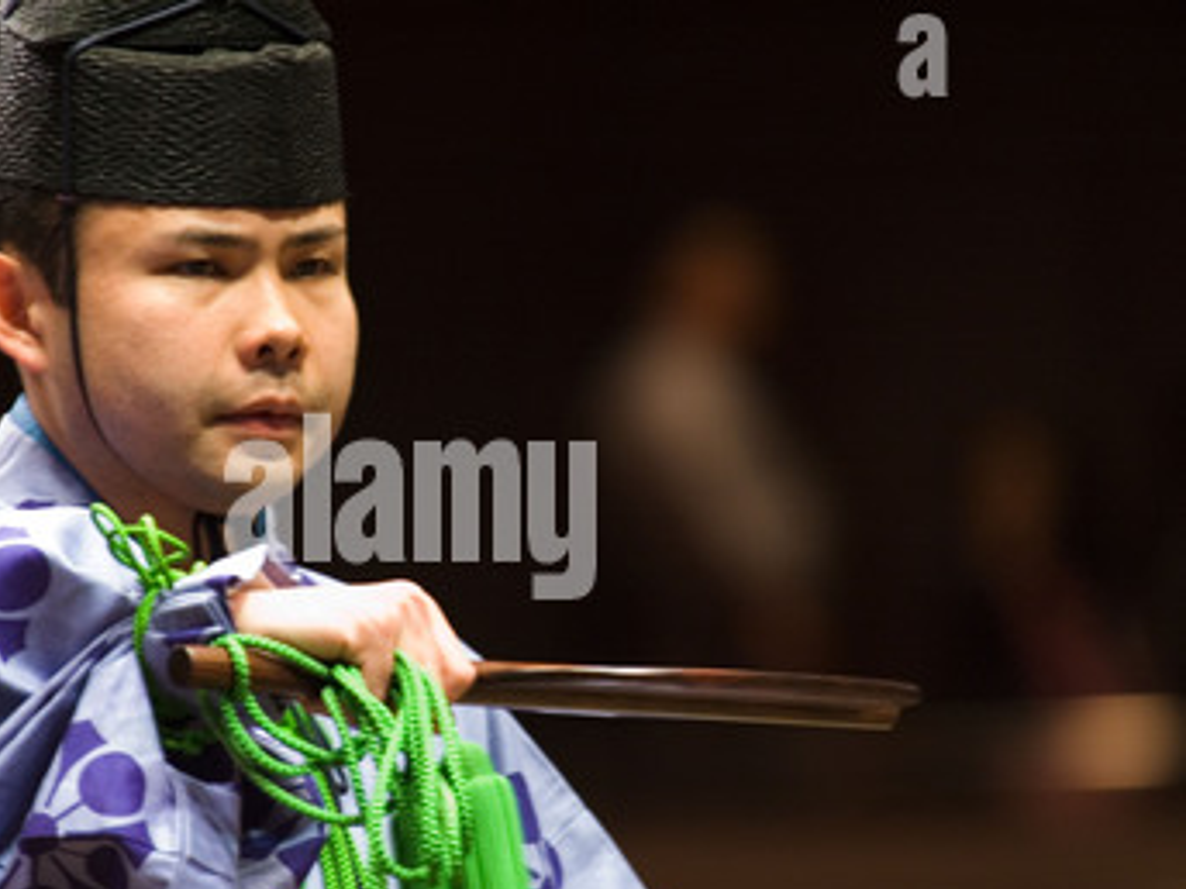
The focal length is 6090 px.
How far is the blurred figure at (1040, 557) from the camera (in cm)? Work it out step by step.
Opposite edges: (988, 419), (1106, 695)
Physical span ~ 33.1 cm
Span in pixels = sqrt((1106 - 988)**2 + (695 - 419)**2) = 300 px
Distance from the camera = focal length * physical span / span in pixels = 6090 * 33.1 / 300 = 671.9 cm
